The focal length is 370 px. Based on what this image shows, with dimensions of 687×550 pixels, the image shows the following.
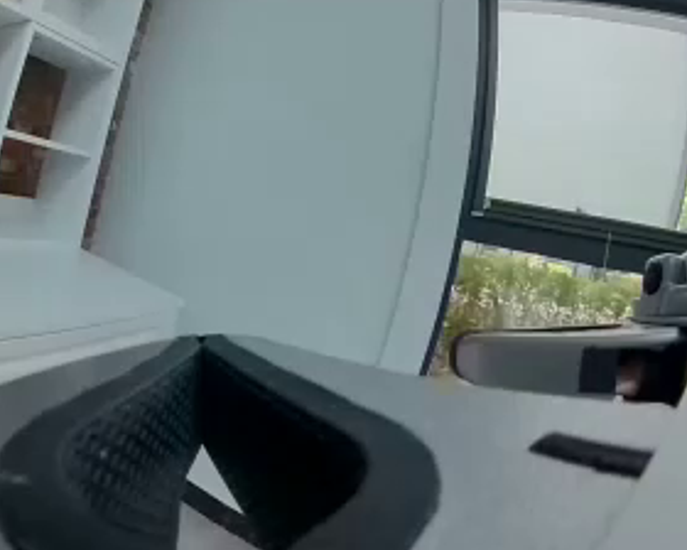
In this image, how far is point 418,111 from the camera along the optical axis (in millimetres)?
928

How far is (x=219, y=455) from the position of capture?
107 millimetres

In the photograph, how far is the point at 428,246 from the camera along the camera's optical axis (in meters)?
0.940

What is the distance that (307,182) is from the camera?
99.1cm

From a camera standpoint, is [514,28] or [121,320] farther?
[514,28]

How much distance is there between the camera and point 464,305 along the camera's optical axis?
1274 millimetres

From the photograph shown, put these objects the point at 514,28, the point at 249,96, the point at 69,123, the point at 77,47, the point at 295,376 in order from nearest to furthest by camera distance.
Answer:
1. the point at 295,376
2. the point at 77,47
3. the point at 69,123
4. the point at 249,96
5. the point at 514,28

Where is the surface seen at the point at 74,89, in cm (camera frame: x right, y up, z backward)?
(-71.4, 48.5, -73.9)

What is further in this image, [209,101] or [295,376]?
[209,101]

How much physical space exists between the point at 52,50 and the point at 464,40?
105.7cm

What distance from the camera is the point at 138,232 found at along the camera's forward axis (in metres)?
1.116

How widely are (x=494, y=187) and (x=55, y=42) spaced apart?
1.299m

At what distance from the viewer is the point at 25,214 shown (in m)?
0.781

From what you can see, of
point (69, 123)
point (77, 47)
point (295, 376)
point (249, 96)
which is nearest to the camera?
point (295, 376)

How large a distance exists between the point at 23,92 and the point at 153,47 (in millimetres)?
543

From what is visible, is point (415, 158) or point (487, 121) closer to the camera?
point (415, 158)

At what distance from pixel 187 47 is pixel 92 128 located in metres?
0.524

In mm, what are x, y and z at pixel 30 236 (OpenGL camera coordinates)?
(-724, 45, -678)

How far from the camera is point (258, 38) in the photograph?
0.971m

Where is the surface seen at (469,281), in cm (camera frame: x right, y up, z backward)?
(39.5, -2.8, -125.9)

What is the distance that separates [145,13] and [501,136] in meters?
1.357

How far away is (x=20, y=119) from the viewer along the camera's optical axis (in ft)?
2.361

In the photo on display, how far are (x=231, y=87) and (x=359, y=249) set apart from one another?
61.6cm
